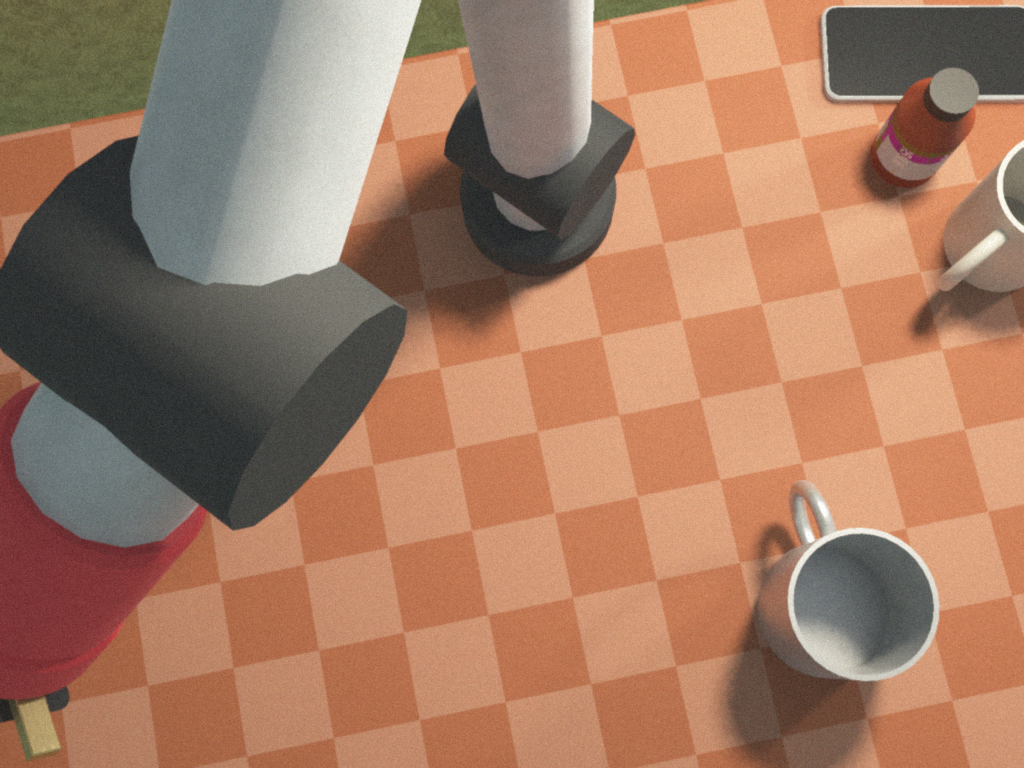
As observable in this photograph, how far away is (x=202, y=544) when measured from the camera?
2.697ft

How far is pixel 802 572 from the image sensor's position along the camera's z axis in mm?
811

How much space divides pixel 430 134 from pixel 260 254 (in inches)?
22.47

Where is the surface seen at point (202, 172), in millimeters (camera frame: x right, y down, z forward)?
(-78, -53, 318)

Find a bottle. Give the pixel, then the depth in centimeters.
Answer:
(925,128), 79.2 centimeters

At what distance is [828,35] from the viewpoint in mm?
884

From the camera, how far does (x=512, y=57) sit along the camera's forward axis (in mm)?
563

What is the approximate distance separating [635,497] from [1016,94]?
1.264ft

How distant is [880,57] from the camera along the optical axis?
0.880 m

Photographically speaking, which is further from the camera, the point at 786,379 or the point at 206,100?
the point at 786,379

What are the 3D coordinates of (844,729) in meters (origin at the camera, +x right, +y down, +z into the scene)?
(0.208, 0.216, 0.794)

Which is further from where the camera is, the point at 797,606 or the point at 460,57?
the point at 460,57

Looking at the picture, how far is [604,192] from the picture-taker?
833 mm

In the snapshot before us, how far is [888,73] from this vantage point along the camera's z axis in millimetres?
878

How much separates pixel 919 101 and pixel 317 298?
1.872ft

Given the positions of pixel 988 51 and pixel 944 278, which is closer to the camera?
pixel 944 278

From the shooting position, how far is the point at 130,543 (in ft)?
1.276

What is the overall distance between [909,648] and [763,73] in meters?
0.405
